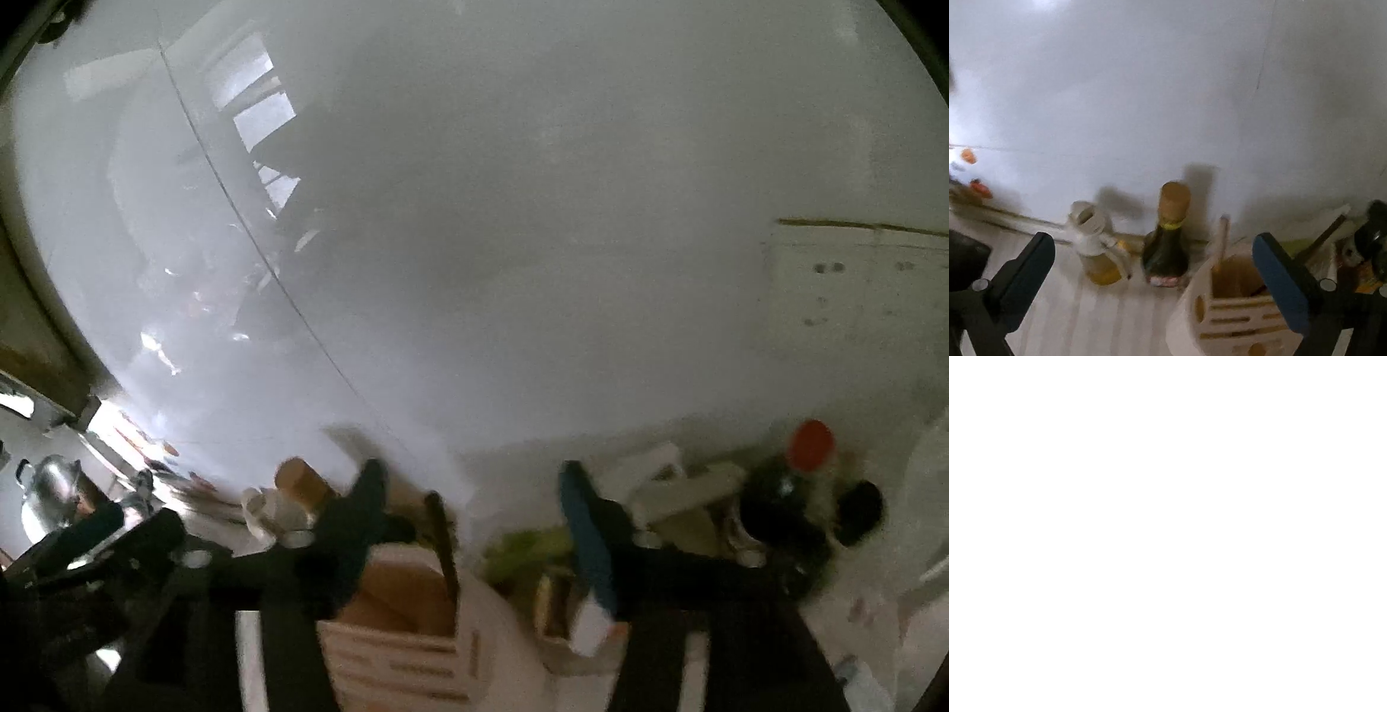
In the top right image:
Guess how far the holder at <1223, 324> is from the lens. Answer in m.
0.187 meters.

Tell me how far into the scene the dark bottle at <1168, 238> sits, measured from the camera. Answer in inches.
11.1 inches.

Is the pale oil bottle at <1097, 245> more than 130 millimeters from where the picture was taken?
Yes.

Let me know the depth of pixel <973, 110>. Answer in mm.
224 millimeters.

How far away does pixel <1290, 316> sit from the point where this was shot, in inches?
2.7 inches.

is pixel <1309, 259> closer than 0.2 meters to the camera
No.

